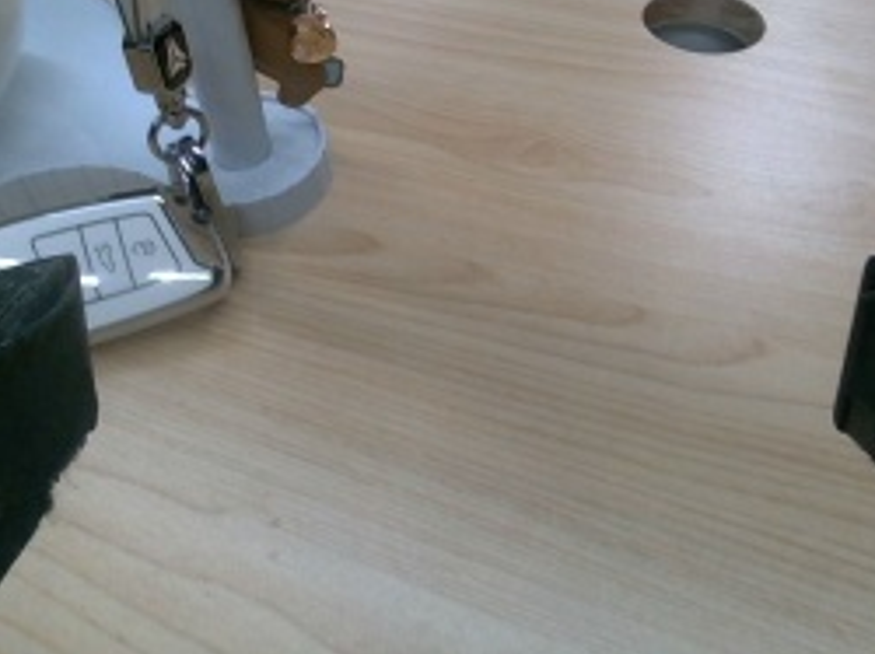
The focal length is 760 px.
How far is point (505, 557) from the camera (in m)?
0.176
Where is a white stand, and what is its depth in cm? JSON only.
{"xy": [54, 155], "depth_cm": 26.1}
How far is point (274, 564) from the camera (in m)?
0.178
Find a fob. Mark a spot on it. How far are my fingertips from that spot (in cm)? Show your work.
Where the fingertips would meet: pixel (461, 281), depth ≈ 11.2 cm
Fob: pixel (141, 243), depth ≈ 21.3 cm
Ahead = object depth - fingertip depth = 21.3 - 11.2 = 10.1 cm
Right of the fingertips ≈ -8.1 cm
Down from the fingertips ≈ -0.5 cm
Total distance = √(ahead² + right² + down²) = √(10.1² + (-8.1)² + (-0.5)²) = 13.0 cm
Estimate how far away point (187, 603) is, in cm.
17.3
